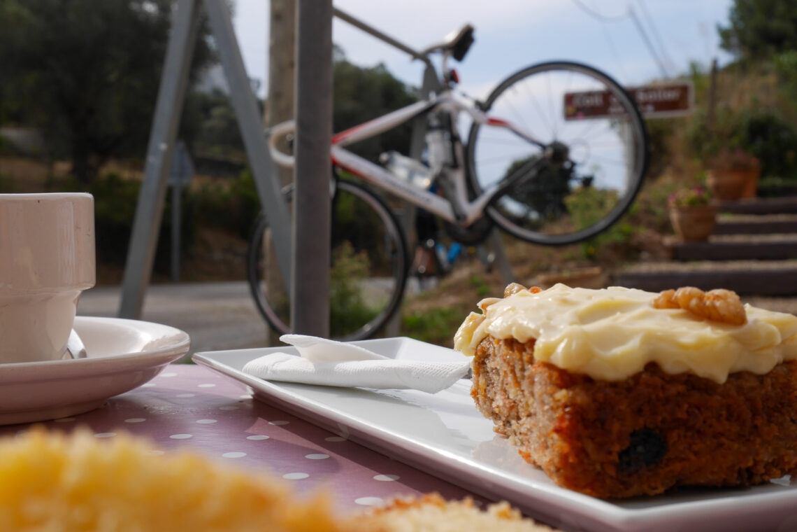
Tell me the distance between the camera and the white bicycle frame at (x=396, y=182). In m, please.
The depth is 4.59 m.
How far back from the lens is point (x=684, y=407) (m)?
About 2.56 m.
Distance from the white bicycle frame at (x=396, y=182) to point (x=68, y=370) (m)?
Close to 2.14 m.
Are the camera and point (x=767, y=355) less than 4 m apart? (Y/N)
Y
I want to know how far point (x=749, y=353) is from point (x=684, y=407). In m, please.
Best guess: 0.19 m.
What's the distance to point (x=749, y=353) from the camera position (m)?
2.57 m.
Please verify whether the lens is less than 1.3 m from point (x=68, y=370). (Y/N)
N
